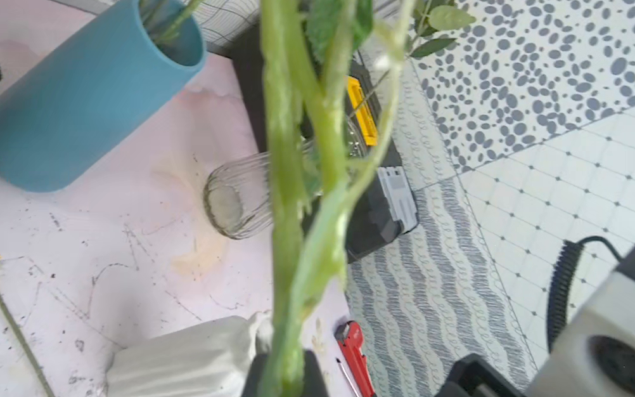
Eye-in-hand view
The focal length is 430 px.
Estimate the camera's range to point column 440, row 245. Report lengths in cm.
roughly 81.4 centimetres
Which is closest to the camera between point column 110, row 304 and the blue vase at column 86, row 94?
the blue vase at column 86, row 94
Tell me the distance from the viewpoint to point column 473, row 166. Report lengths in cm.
roughly 77.8 centimetres
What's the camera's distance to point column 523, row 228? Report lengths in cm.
roughly 74.7 centimetres
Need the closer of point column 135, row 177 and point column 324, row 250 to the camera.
point column 324, row 250
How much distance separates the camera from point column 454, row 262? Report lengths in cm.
roughly 80.3 centimetres
